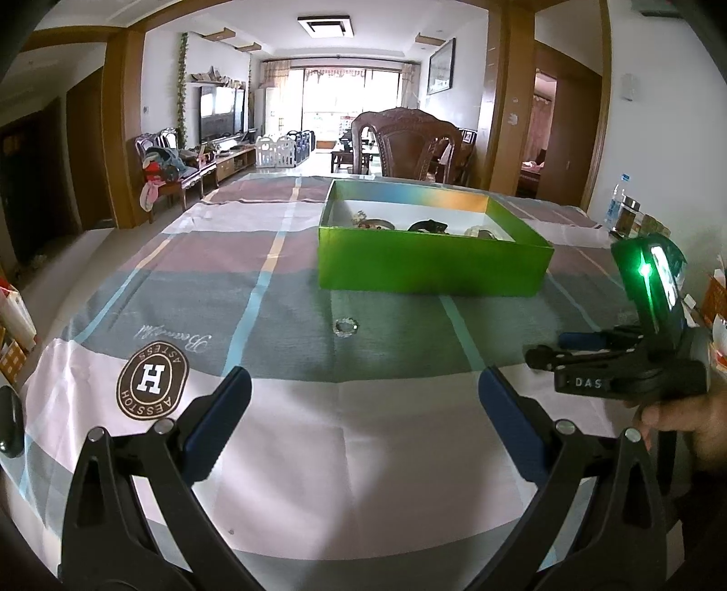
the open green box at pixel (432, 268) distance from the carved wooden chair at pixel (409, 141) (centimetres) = 90.6
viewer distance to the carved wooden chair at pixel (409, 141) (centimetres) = 99.0
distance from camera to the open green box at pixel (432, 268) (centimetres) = 28.7
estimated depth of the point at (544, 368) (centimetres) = 19.9
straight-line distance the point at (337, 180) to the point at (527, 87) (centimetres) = 234.5
